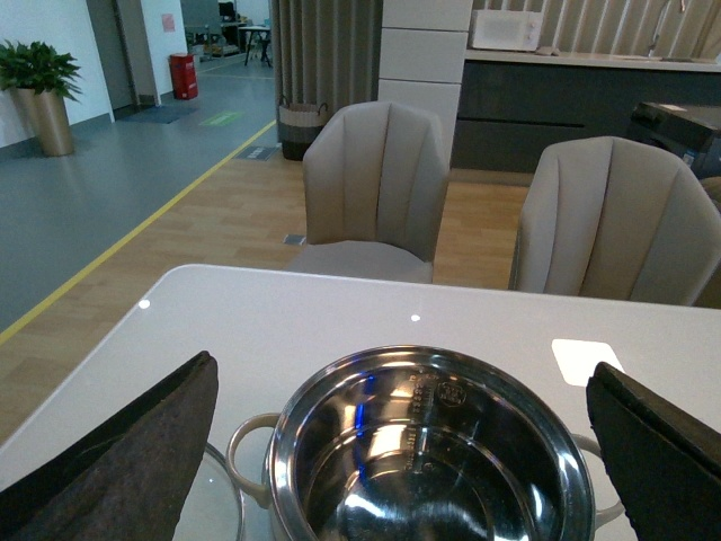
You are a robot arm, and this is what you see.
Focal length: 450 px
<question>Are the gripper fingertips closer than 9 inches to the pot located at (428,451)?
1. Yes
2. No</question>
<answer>2. No</answer>
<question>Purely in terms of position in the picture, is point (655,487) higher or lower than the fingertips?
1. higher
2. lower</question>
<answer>2. lower</answer>
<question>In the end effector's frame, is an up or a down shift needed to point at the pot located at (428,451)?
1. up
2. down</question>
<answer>2. down</answer>
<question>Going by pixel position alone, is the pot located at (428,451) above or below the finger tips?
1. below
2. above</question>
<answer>1. below</answer>
